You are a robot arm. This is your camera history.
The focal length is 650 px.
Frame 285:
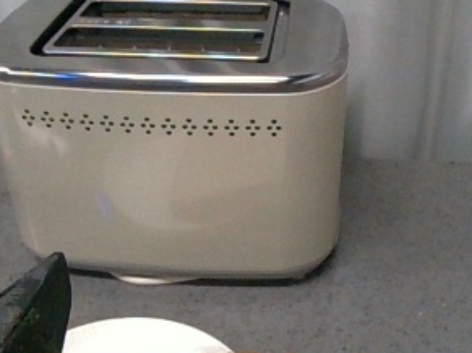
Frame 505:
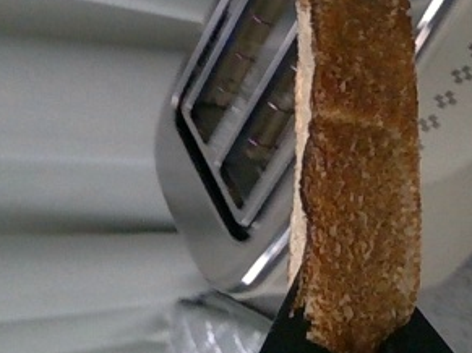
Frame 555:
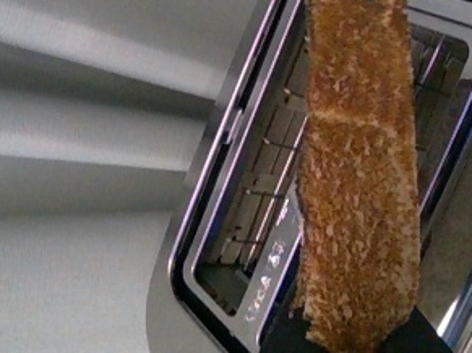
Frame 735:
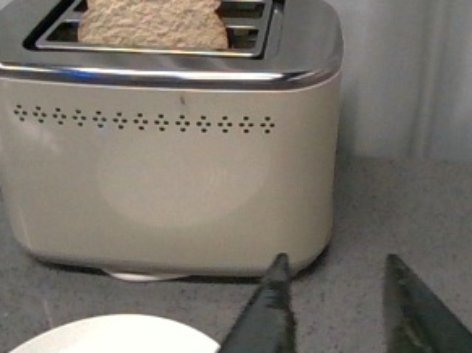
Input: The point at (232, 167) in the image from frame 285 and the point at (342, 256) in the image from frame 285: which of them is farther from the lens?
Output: Checking the point at (232, 167) in the image from frame 285 against the point at (342, 256) in the image from frame 285, the farther from the camera turns out to be the point at (342, 256) in the image from frame 285.
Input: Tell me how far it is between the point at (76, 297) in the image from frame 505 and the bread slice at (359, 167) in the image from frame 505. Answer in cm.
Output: The direct distance between the point at (76, 297) in the image from frame 505 and the bread slice at (359, 167) in the image from frame 505 works out to 53.8 centimetres.
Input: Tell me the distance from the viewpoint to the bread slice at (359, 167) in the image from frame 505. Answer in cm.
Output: Measured from the camera, the bread slice at (359, 167) in the image from frame 505 is 8.0 centimetres away.
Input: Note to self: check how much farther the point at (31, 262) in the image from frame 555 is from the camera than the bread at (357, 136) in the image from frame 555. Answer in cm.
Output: Behind the bread at (357, 136) in the image from frame 555, at a greater camera distance, sits the point at (31, 262) in the image from frame 555, by 26.0 centimetres.
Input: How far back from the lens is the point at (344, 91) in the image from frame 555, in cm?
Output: Relative to the camera, the point at (344, 91) in the image from frame 555 sits at a depth of 8.3 centimetres.
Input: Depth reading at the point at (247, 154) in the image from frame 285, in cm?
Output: The estimated depth of the point at (247, 154) in the image from frame 285 from the camera is 42.1 centimetres.
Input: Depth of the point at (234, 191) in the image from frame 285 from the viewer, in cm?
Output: The distance between the lens and the point at (234, 191) in the image from frame 285 is 44.0 centimetres.
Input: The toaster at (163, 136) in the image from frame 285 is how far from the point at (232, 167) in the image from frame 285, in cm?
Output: Straight-line distance, the point at (232, 167) in the image from frame 285 to the toaster at (163, 136) in the image from frame 285: 5.0 centimetres.
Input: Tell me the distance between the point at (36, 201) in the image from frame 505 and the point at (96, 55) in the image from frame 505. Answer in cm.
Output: The Euclidean distance from the point at (36, 201) in the image from frame 505 to the point at (96, 55) in the image from frame 505 measures 16.6 centimetres.
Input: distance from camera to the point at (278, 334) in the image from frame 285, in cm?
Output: The point at (278, 334) in the image from frame 285 lies at roughly 46.2 centimetres from the camera.
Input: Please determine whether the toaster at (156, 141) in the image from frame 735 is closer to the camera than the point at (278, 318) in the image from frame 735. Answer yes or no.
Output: no
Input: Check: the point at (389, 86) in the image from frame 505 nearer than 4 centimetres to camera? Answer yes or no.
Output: no
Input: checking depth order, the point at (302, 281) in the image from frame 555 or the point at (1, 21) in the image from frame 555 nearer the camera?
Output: Of the point at (302, 281) in the image from frame 555 and the point at (1, 21) in the image from frame 555, nearest the camera position is the point at (302, 281) in the image from frame 555.
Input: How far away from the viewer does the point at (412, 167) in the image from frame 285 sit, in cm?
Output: The distance from the camera to the point at (412, 167) in the image from frame 285 comes out to 62.3 centimetres.
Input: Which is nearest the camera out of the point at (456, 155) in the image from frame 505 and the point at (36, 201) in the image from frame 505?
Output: Out of the point at (456, 155) in the image from frame 505 and the point at (36, 201) in the image from frame 505, closest to the camera is the point at (456, 155) in the image from frame 505.
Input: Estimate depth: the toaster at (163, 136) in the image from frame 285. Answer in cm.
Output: The distance between the lens and the toaster at (163, 136) in the image from frame 285 is 41.9 centimetres.
